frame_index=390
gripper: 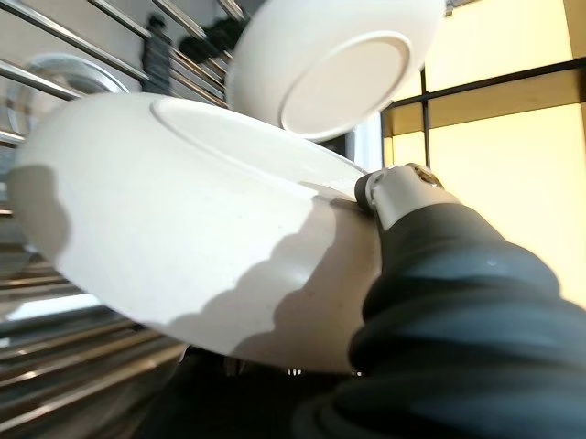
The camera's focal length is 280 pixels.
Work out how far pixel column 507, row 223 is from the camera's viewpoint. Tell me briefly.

Close to 38.7 cm.

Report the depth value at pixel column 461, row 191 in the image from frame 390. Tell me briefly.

Looks like 41.3 cm.

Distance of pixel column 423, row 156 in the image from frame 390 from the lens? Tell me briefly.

Estimated at 44.0 cm.

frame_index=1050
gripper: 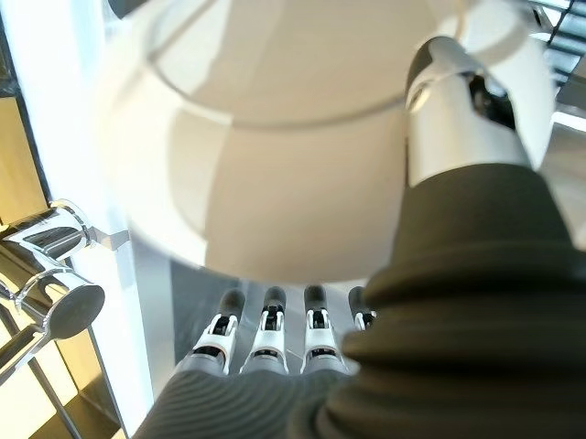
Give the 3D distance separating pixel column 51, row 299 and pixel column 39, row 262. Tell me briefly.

Best guess: 4.0 cm.

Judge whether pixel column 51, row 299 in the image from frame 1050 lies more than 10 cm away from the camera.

yes

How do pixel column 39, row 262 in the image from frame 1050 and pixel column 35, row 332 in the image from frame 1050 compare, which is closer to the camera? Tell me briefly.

Pixel column 35, row 332 in the image from frame 1050.

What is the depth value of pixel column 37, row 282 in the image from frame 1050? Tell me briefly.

Somewhere near 20.4 cm.

